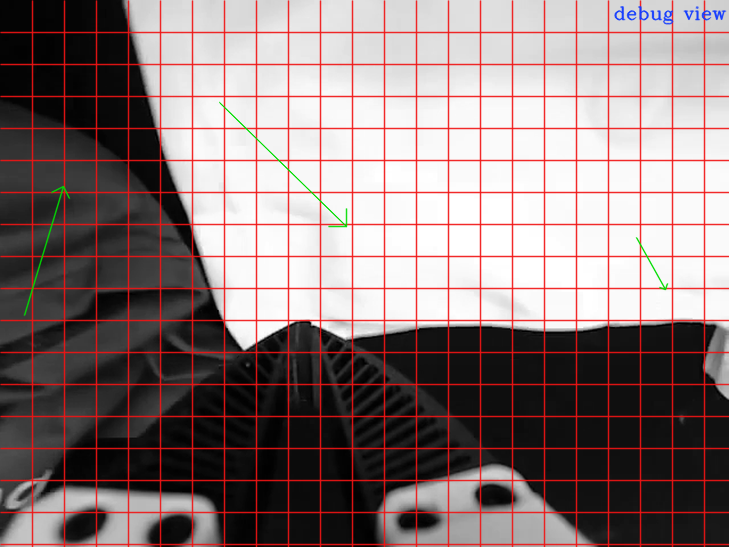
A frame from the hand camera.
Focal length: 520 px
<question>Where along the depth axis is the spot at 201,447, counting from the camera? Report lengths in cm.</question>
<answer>8.7 cm</answer>
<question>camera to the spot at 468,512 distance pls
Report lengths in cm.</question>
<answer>7.4 cm</answer>
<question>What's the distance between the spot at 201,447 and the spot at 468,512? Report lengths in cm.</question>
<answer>4.4 cm</answer>
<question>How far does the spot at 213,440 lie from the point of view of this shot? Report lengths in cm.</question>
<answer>8.8 cm</answer>
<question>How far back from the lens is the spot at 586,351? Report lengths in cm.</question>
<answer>22.3 cm</answer>
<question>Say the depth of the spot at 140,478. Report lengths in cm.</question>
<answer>8.0 cm</answer>
